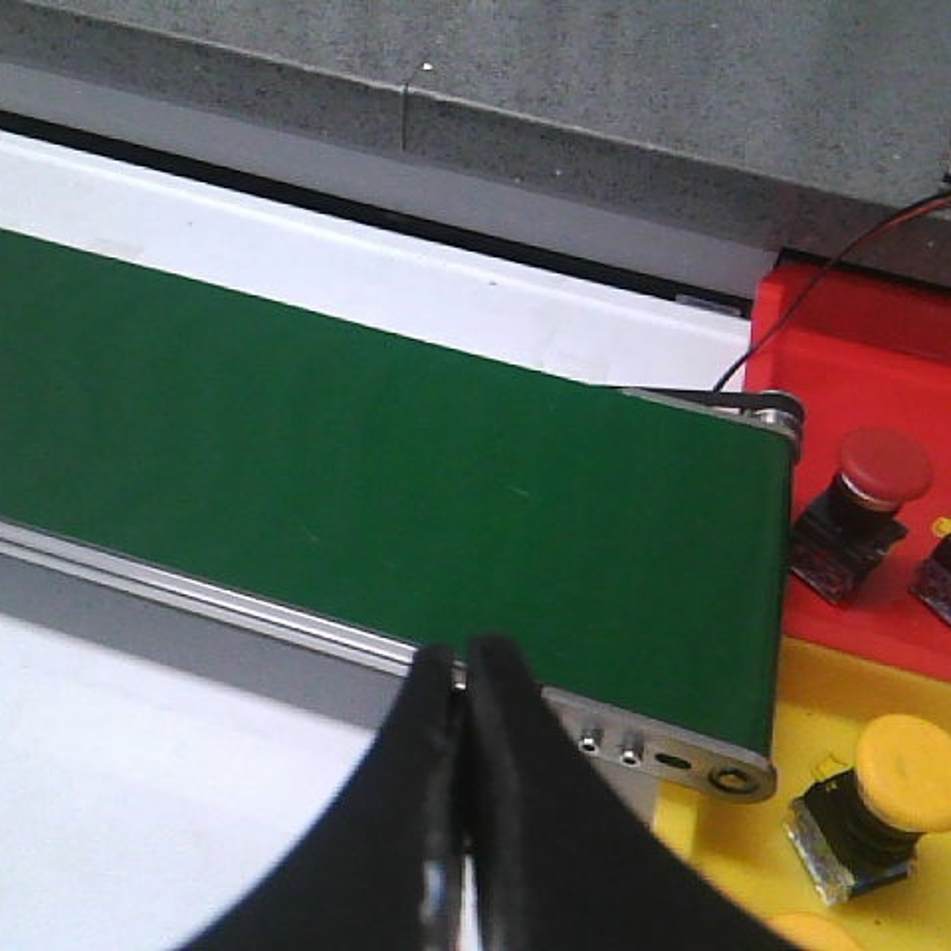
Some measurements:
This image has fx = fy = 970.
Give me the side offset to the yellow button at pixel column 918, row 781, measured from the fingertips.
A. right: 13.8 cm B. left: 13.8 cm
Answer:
A. right: 13.8 cm
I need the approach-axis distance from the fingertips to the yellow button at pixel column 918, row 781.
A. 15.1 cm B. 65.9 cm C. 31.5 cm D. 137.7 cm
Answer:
A. 15.1 cm
